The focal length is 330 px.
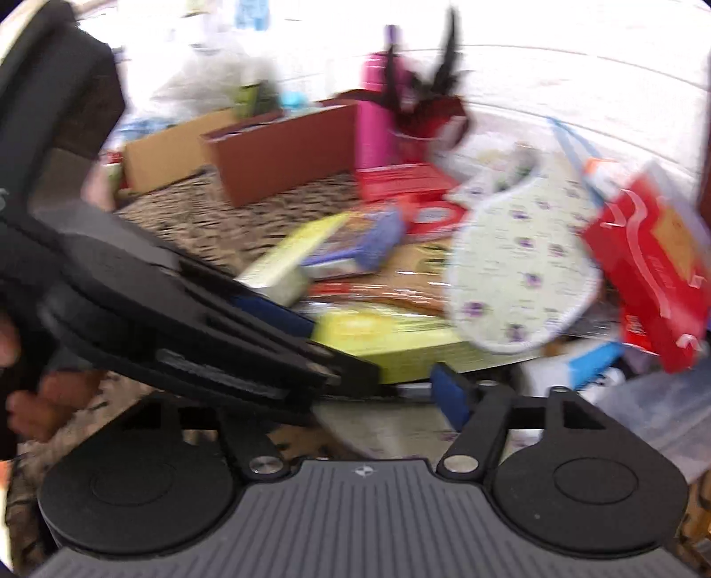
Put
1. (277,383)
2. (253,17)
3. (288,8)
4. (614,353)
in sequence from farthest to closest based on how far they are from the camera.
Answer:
(253,17) → (288,8) → (614,353) → (277,383)

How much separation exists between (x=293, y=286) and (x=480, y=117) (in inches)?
11.99

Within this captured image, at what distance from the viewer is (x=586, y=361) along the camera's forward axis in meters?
0.149

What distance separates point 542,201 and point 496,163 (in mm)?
71

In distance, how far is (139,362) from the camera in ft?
0.206

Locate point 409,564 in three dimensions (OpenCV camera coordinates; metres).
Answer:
(0.006, 0.038, 0.034)

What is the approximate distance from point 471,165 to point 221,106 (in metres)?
0.802

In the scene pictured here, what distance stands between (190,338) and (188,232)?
0.407m

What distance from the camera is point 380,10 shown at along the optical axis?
38.5 centimetres

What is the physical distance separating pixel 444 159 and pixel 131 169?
0.763m

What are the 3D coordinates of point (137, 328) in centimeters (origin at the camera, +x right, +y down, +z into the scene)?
(-5.1, 0.9, 6.2)

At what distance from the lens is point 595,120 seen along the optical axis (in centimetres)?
22.6

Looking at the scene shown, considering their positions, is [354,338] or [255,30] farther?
[255,30]

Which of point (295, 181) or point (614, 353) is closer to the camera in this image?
point (614, 353)

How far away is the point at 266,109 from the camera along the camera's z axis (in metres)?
0.854

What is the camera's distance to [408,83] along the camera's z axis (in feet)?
1.296

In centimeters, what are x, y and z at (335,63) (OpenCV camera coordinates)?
(-5.7, -44.7, 55.0)

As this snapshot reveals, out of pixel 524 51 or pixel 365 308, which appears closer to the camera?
pixel 365 308

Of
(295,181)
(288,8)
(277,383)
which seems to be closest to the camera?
(277,383)

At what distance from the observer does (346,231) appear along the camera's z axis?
0.254 m

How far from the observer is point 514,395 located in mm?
89

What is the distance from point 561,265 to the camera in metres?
0.151

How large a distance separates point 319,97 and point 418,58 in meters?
0.342
